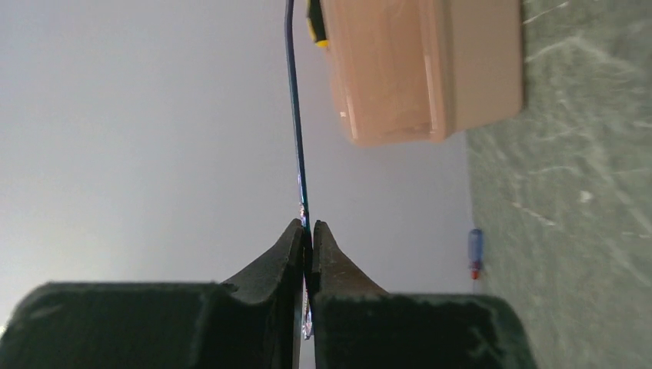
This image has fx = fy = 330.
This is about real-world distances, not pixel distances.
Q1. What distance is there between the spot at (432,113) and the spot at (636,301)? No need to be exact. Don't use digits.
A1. Two hundred fifty millimetres.

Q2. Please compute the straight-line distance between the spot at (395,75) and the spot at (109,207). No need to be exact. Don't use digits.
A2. Five hundred thirty-nine millimetres.

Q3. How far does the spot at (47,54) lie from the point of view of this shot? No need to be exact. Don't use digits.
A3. Five hundred thirty-four millimetres.

